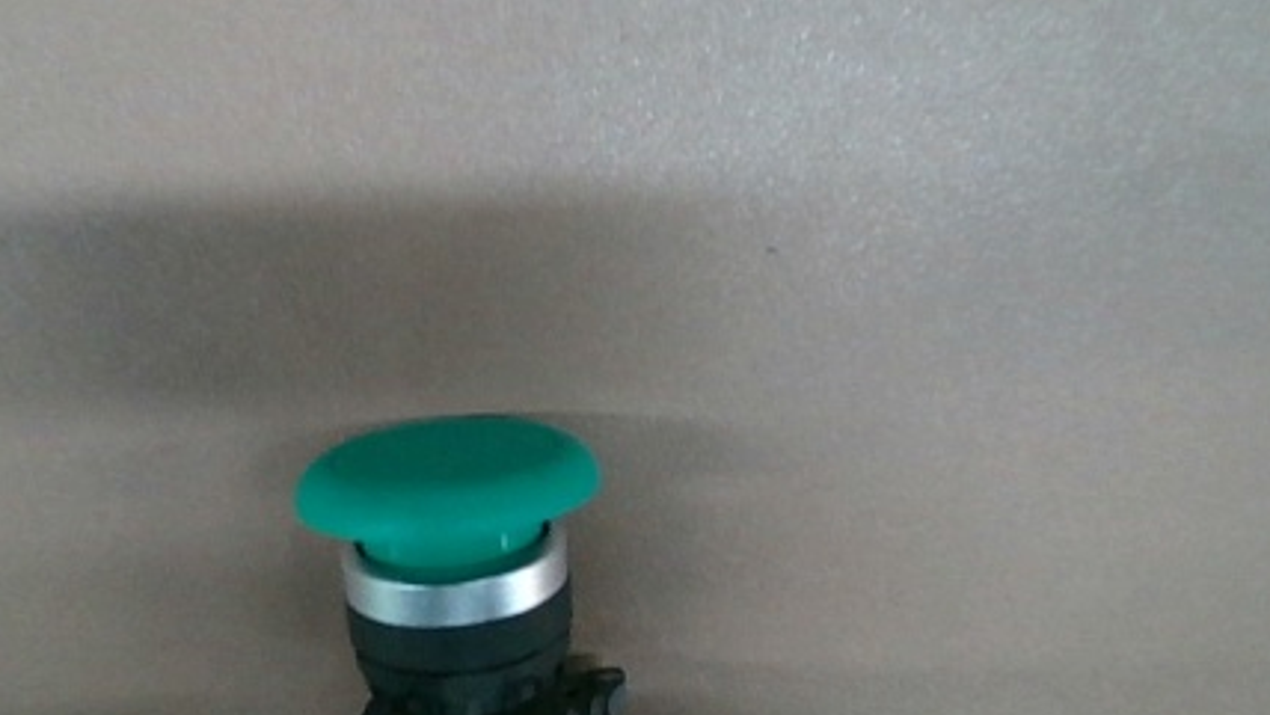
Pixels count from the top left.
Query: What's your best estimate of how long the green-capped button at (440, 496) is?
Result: 3.6 centimeters
